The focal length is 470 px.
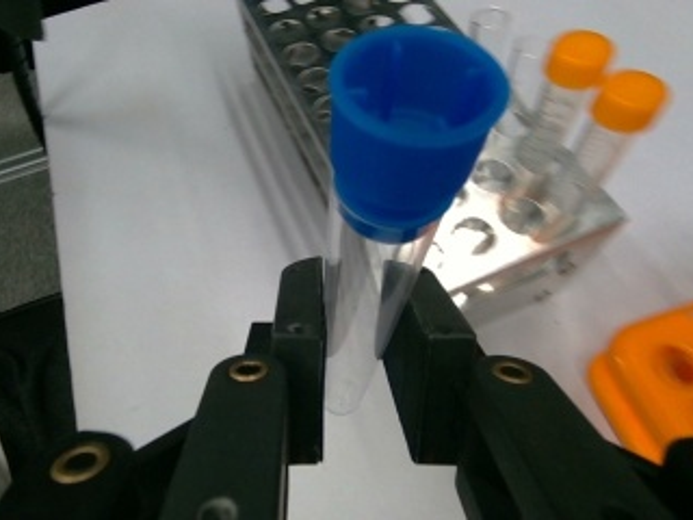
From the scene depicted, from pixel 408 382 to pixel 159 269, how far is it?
0.768 feet

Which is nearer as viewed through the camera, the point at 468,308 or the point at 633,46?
the point at 468,308

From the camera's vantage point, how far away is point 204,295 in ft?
0.889

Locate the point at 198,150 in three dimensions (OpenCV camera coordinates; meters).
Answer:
(-0.104, -0.077, 0.323)

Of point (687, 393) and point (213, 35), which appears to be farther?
point (213, 35)

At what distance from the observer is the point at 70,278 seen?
0.277m

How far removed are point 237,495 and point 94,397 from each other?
238 mm

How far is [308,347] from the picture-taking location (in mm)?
74

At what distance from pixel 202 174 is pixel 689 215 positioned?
0.979 feet

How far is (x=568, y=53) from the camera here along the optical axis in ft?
0.565

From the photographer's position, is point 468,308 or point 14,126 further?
point 14,126

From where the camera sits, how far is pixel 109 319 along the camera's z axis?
265mm

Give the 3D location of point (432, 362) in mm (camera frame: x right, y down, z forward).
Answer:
(13, 16, 74)

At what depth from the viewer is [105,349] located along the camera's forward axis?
0.256 metres

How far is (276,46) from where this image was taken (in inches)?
10.24

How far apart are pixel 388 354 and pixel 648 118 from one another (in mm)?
131

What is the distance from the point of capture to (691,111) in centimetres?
32.7

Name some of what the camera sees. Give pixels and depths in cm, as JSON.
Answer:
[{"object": "blue cap", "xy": [414, 120], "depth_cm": 5.5}]
